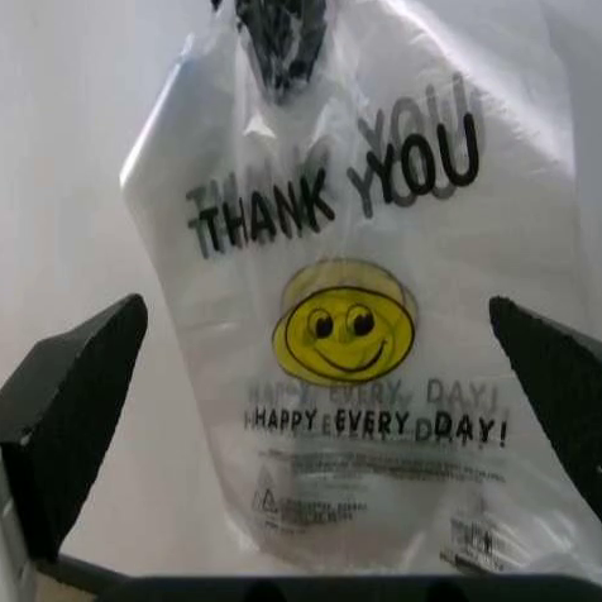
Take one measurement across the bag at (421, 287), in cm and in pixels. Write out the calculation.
Real size ≈ 32.1 cm
Endpoints: (169, 305), (581, 276)
Apparent size = √((581 − 169)² + (305 − 276)²) = 413 px
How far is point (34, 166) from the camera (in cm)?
48.6
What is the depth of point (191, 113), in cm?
33.1
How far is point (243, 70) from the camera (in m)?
0.312
